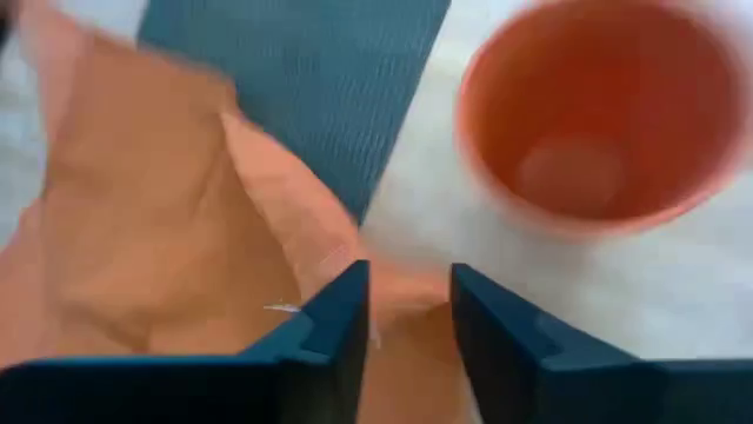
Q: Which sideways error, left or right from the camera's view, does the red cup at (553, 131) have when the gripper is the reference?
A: right
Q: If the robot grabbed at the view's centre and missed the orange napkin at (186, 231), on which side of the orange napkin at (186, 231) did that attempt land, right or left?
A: right
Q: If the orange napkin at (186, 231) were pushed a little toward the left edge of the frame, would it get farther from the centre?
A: yes
